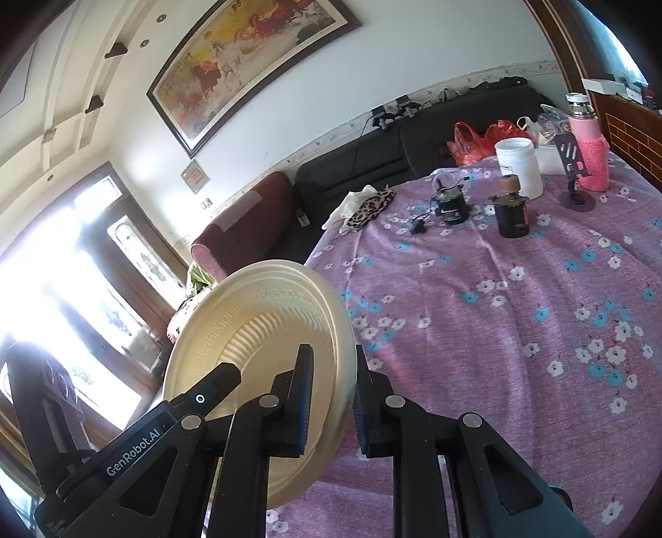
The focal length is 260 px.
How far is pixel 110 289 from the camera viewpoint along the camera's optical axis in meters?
2.191

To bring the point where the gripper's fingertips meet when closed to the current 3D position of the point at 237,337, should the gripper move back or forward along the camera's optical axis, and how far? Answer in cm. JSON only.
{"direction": "forward", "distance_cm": 5.1}

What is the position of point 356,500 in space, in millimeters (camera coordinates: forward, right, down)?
(185, 29, 213)

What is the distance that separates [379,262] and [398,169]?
115.4cm

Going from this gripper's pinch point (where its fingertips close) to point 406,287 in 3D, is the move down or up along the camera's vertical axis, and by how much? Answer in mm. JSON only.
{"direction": "up", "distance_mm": 34}

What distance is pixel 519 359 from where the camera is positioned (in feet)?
0.661

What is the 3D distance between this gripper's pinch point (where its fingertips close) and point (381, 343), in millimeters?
224

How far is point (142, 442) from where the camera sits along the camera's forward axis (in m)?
0.067

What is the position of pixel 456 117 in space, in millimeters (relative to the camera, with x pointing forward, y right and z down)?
(1058, 729, -948)

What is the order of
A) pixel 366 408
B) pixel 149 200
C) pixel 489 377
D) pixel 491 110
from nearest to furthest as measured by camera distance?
pixel 366 408 → pixel 489 377 → pixel 491 110 → pixel 149 200

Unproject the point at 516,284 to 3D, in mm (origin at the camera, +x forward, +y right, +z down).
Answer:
(267, 251, -3)

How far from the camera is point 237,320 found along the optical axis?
0.591ft

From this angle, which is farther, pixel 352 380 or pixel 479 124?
pixel 479 124

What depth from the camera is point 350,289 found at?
46.4cm

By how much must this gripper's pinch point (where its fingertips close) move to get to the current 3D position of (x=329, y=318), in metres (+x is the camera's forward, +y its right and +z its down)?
(-0.020, 0.000, -0.022)

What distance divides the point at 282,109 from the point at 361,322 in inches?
72.44

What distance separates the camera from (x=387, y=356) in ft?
1.026

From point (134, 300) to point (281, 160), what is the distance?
7.787 ft

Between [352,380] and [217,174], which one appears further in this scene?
[217,174]

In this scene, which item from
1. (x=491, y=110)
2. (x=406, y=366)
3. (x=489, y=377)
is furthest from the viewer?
(x=491, y=110)

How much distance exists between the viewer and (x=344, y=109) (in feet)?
4.738

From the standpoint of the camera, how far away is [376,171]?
1438mm

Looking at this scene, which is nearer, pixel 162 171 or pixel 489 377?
pixel 489 377

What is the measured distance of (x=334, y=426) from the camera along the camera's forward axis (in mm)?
81

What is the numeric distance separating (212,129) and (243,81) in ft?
1.793

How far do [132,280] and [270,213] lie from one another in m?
2.187

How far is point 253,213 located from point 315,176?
1.632 feet
